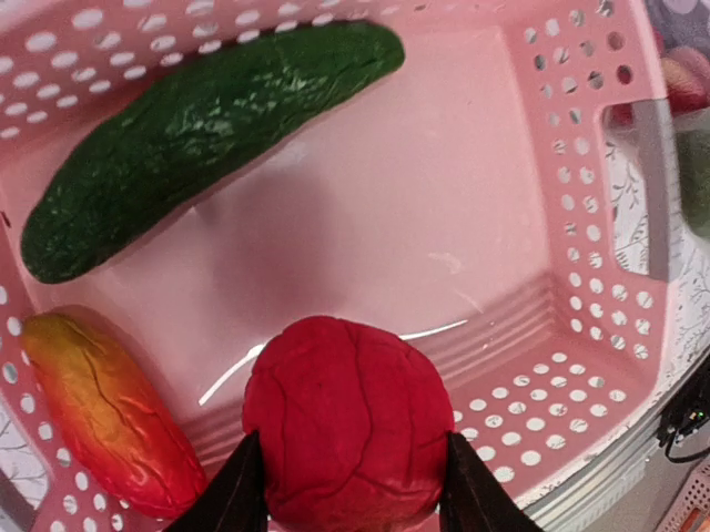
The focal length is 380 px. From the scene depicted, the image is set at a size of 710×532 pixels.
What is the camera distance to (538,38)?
5.70 inches

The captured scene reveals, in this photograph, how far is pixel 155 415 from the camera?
13.0 cm

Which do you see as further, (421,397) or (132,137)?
(132,137)

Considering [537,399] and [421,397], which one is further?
[537,399]

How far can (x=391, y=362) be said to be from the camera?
0.286ft

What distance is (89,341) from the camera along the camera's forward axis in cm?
12.1

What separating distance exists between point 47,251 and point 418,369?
125 millimetres

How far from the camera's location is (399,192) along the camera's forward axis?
16.9cm

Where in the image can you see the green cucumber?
[200,139]

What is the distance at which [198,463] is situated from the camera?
142 millimetres

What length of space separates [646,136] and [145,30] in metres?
0.185

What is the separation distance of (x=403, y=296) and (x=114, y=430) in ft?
0.459

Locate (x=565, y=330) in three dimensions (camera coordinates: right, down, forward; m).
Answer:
(0.130, 0.042, 0.202)

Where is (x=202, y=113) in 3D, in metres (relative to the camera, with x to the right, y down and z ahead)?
(-0.048, -0.047, 0.109)

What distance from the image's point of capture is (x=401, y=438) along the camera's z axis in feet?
0.242

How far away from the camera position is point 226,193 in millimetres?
150

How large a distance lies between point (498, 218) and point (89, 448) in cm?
21.6

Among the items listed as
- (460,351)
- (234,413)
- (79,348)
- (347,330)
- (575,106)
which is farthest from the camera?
(460,351)
